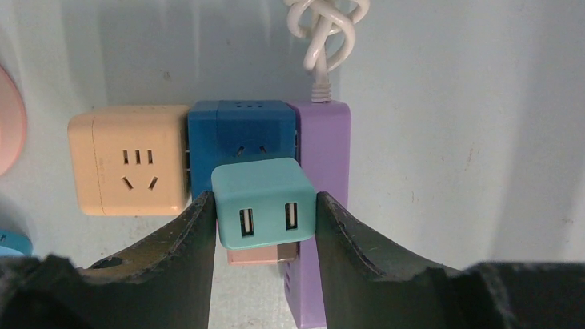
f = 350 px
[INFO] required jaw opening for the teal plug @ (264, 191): 3.9 centimeters
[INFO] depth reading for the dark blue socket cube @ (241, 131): 18.8 centimeters
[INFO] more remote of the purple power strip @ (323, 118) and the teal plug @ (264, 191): the purple power strip
